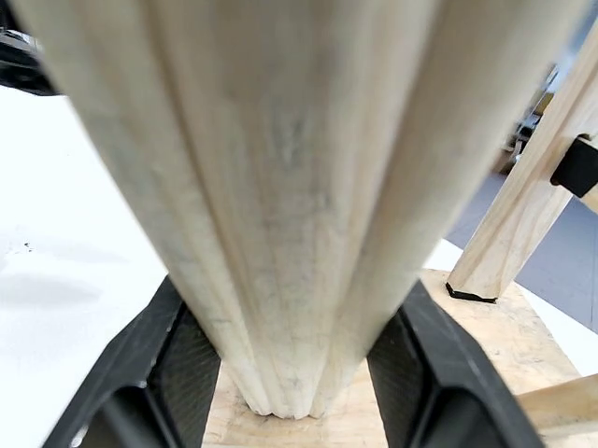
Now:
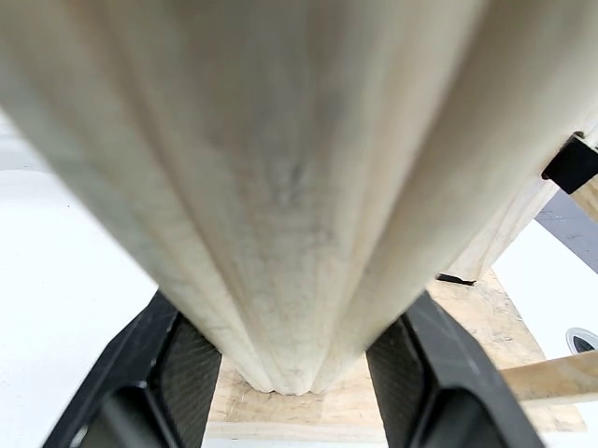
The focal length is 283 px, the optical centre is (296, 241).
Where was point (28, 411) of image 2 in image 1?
out of view
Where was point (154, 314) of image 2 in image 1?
on the gripper
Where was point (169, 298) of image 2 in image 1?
on the gripper
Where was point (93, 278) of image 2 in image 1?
out of view
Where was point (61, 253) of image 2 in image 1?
out of view
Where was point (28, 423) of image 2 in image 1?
out of view
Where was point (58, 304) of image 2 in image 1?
out of view
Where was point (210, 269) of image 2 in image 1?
moved
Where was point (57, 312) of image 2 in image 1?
out of view
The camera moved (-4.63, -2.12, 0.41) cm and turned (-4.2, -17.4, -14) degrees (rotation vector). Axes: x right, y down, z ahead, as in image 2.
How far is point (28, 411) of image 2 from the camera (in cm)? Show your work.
Same point in image 1: out of view, so can't triangulate
Estimated depth ≈ 12.9 cm
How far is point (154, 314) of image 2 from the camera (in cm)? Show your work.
Same point in image 1: it moves with the camera, so can't triangulate
Estimated depth ≈ 6.4 cm
